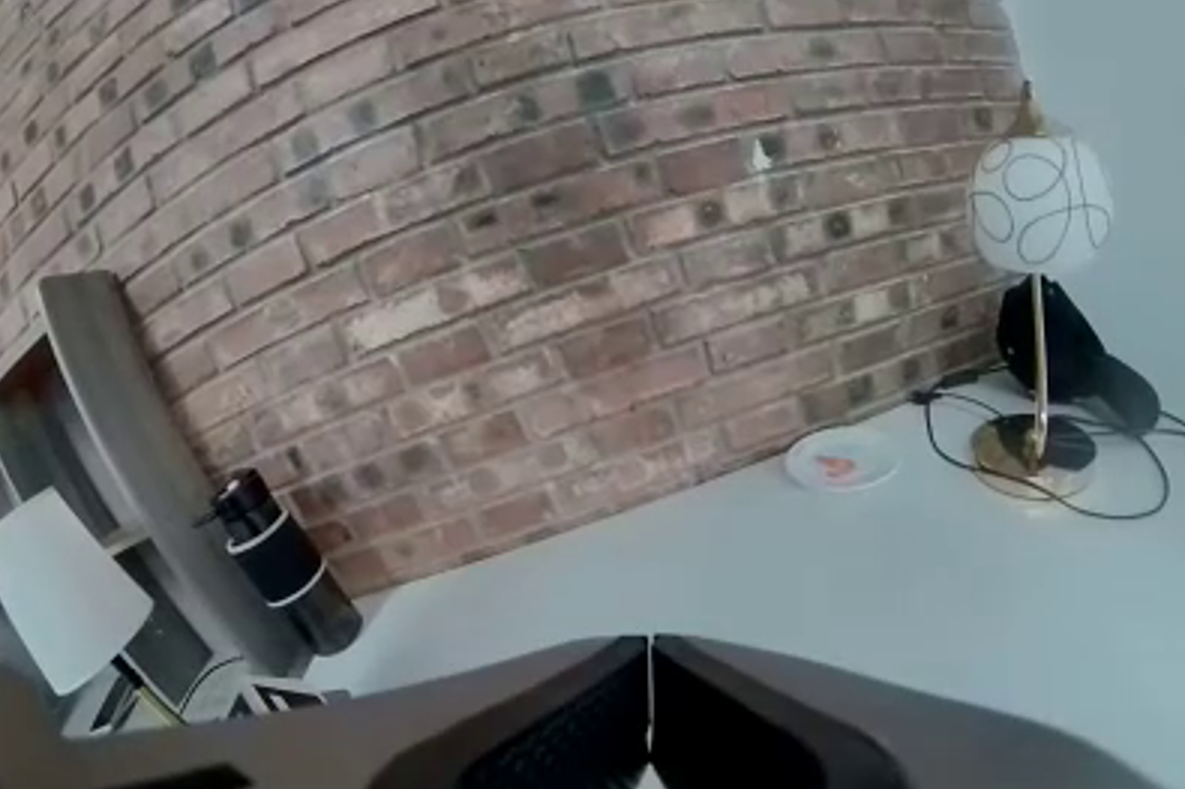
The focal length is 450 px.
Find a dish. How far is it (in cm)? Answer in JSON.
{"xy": [841, 463], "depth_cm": 57.1}
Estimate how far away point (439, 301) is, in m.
0.492
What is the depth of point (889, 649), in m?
0.329
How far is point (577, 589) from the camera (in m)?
0.510
